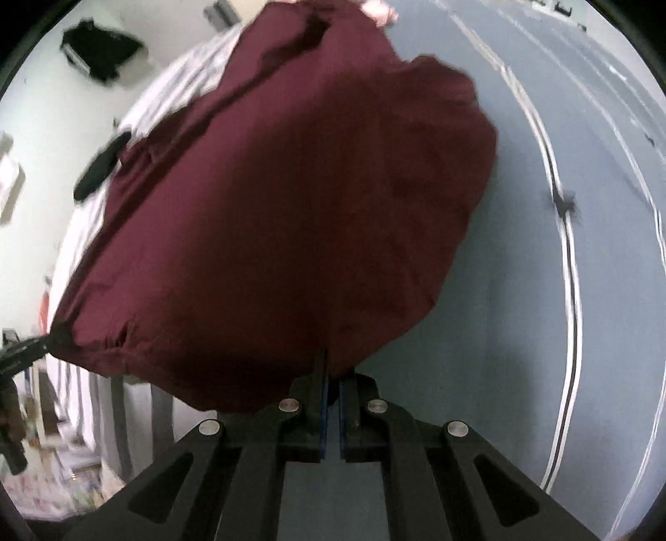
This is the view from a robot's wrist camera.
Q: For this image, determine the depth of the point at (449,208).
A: I'd say 14.2 cm.
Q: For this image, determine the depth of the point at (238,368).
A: I'd say 14.4 cm.
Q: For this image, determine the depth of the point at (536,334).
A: I'd say 12.8 cm.
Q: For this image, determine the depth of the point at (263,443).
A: I'd say 6.2 cm.
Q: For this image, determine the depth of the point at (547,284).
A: I'd say 13.2 cm.
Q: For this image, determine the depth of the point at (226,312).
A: I'd say 14.4 cm.
